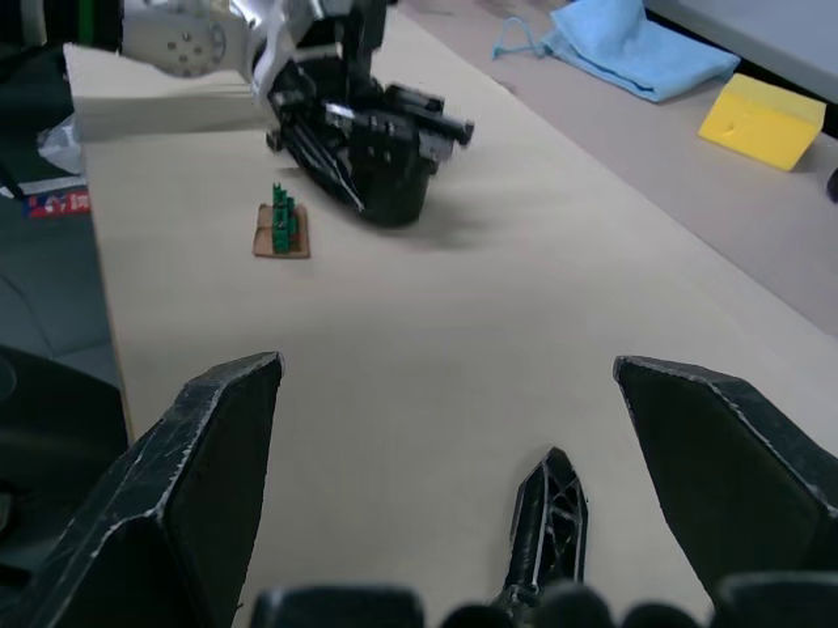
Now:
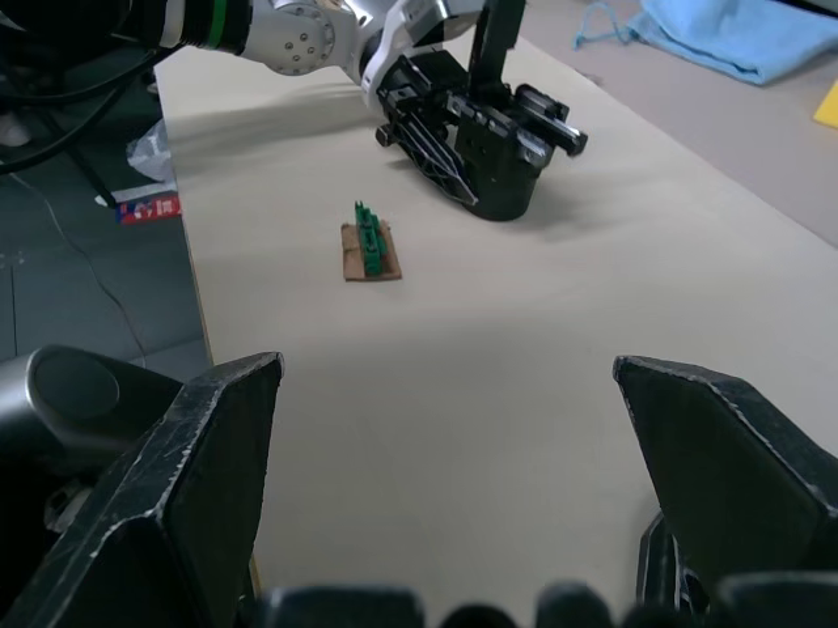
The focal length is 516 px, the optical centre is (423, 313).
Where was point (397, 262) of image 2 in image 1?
[307, 242]
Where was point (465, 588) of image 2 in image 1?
[353, 530]
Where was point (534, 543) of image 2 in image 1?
[421, 490]
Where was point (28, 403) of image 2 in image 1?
out of view
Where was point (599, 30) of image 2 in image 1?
[515, 44]
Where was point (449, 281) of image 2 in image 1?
[357, 261]
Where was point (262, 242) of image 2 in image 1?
[172, 220]
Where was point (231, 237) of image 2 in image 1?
[139, 214]
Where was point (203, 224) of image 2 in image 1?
[111, 201]
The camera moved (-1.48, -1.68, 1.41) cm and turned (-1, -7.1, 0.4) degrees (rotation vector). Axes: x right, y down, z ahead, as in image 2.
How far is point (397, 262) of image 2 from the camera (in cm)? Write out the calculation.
In image 1: (307, 242)
Lens distortion: small
Corrected for the turn = (307, 242) rotated by (1, 7.1, -0.4) degrees = (372, 235)
Shift in y = 235 − 262 = -27 px
Pixels from centre = 235 − 313 = -78 px
Depth = (focal length × move down − pixels from centre × move ahead) / shift = (516 × (-1.68) − (-78) × 1.41) / (-27) = (-866.88 − (-109.98)) / (-27) = -756.9 / (-27) = 28.0 cm
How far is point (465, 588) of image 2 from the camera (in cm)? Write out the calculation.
In image 1: (353, 530)
Lens distortion: small
Corrected for the turn = (353, 530) rotated by (1, 7.1, -0.4) degrees = (419, 518)
Shift in y = 518 − 588 = -70 px
Pixels from centre = 518 − 313 = 205 px
Depth = (focal length × move down − pixels from centre × move ahead) / shift = (516 × (-1.68) − 205 × 1.41) / (-70) = (-866.88 − 289.05) / (-70) = -1155.93 / (-70) = 16.5 cm
